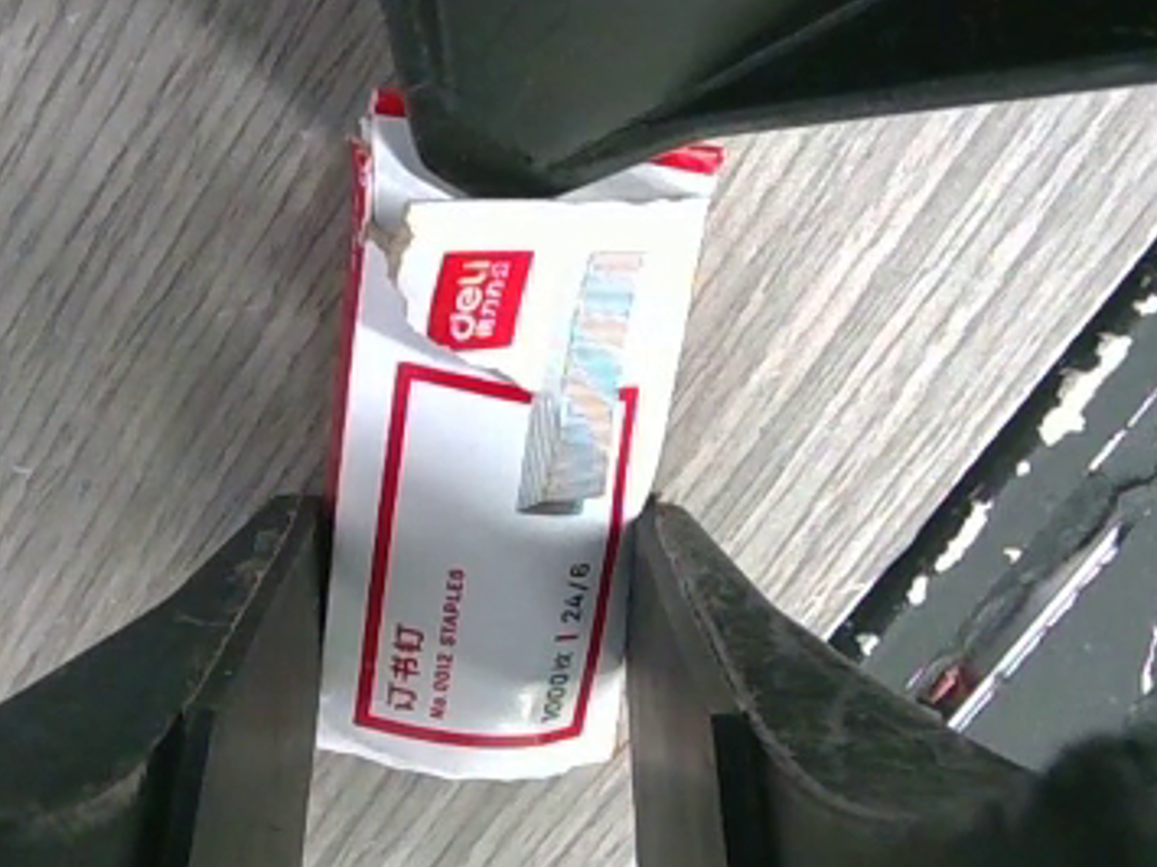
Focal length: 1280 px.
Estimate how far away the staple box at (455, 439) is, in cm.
13.5
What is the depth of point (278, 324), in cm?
14.4
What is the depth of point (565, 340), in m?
0.13
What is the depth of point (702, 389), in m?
0.15
